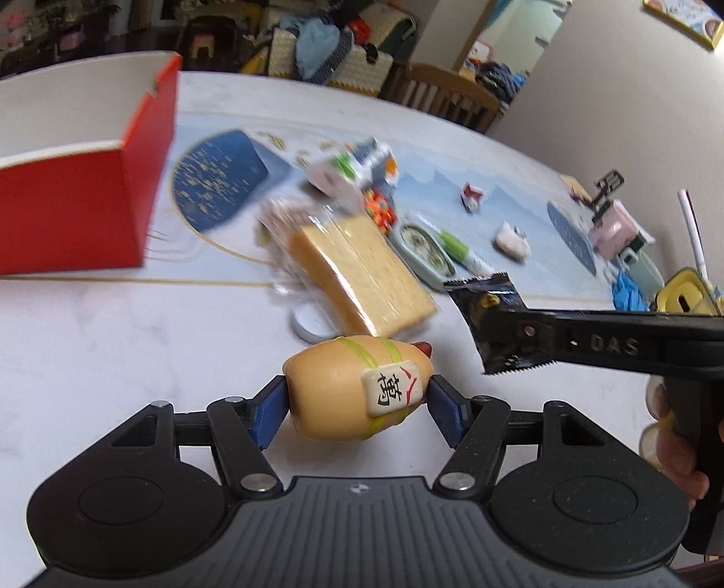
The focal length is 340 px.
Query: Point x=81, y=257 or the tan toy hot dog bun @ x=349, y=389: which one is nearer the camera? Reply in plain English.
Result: Out of point x=81, y=257 and the tan toy hot dog bun @ x=349, y=389, closest to the camera is the tan toy hot dog bun @ x=349, y=389.
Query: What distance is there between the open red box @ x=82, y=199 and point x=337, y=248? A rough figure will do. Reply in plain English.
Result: distance from the open red box @ x=82, y=199 to point x=337, y=248 is roughly 0.19 m
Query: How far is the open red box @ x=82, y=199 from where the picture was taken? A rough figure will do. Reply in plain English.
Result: The open red box @ x=82, y=199 sits 0.15 m from the camera.
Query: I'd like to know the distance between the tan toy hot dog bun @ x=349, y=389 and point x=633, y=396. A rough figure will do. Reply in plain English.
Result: Taking depth into account, the tan toy hot dog bun @ x=349, y=389 and point x=633, y=396 are 0.45 m apart.
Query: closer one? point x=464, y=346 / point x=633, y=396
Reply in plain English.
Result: Of point x=464, y=346 and point x=633, y=396, nearest the camera position is point x=464, y=346.
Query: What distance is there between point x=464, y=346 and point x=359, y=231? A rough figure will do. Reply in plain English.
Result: Straight-line distance, point x=464, y=346 to point x=359, y=231: 0.13 m.
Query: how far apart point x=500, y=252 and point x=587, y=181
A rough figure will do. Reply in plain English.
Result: The direct distance between point x=500, y=252 and point x=587, y=181 works out to 0.74 m.
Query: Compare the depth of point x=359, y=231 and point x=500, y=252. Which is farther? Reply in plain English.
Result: Between point x=359, y=231 and point x=500, y=252, the greater distance from the camera belongs to point x=500, y=252.
